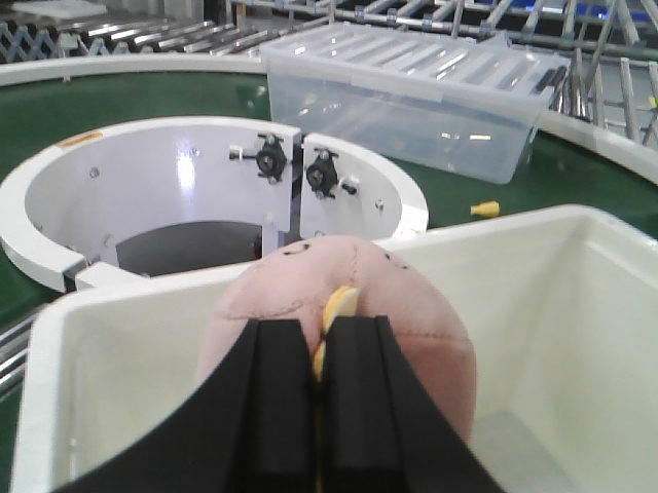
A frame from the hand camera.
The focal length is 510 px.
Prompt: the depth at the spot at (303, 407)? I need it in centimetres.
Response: Roughly 9.1cm.

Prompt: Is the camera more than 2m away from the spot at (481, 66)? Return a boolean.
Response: false

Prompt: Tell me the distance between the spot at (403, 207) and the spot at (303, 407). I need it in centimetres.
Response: I'd say 69.5cm.

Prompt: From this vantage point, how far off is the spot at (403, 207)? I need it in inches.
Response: Roughly 30.3in.

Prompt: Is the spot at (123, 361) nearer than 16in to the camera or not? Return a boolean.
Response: true

